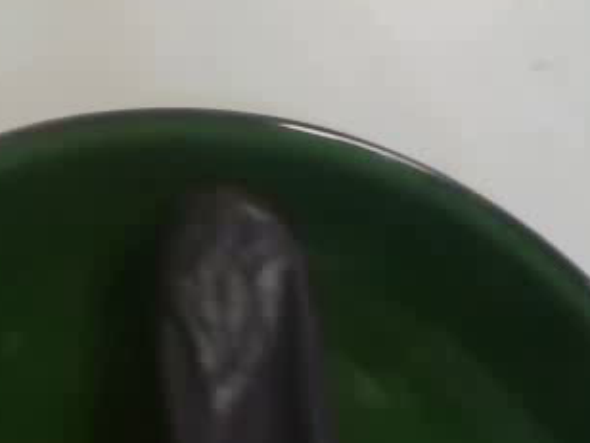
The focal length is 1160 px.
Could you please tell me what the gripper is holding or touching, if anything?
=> Unclear; no grasp plainly visible
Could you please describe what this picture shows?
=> A blurry, dark grey or black object with a rounded end extends up from the bottom edge in front of a glossy dark green round dish, which rests against a plain whitish background.
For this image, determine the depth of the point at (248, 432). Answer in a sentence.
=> From the viewpoint of this photo, the point at (248, 432) is 21.0 centimeters away.
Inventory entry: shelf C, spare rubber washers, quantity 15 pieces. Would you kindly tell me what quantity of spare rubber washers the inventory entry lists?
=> The entry lists 15 pieces.
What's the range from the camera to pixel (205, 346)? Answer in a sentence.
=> The distance from the camera to pixel (205, 346) is 21.5 centimeters.
